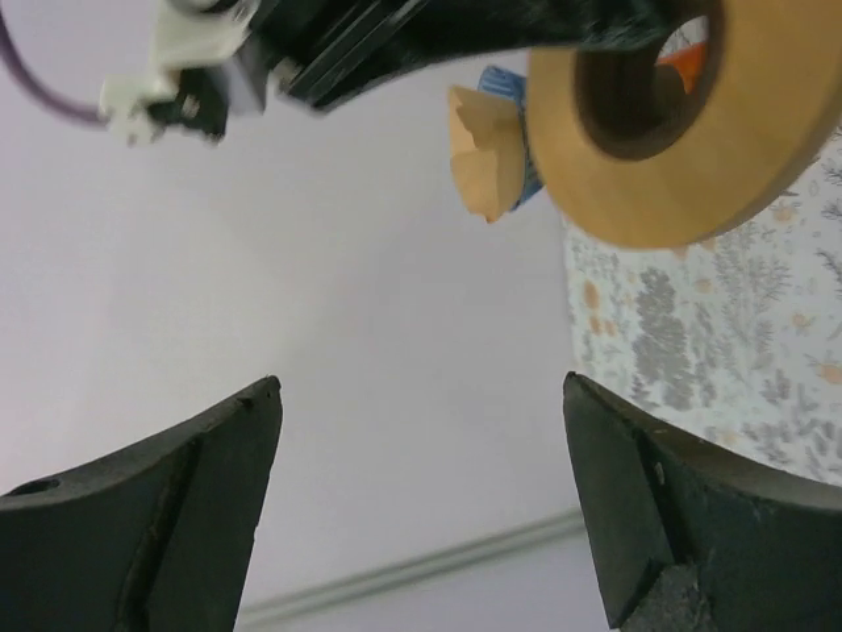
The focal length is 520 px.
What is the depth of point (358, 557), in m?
0.79
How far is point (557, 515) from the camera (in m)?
0.85
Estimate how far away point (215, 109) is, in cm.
19.6
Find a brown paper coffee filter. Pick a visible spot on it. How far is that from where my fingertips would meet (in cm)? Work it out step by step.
Where the fingertips would meet: at (421, 385), depth ≈ 14.9 cm
Brown paper coffee filter: at (487, 134), depth ≈ 30.7 cm
Ahead = object depth − fingertip depth = 30.7 − 14.9 = 15.8 cm
Right of the fingertips ≈ 3.7 cm
Down from the fingertips ≈ -12.8 cm
Distance = √(ahead² + right² + down²) = √(15.8² + 3.7² + (-12.8)²) = 20.7 cm
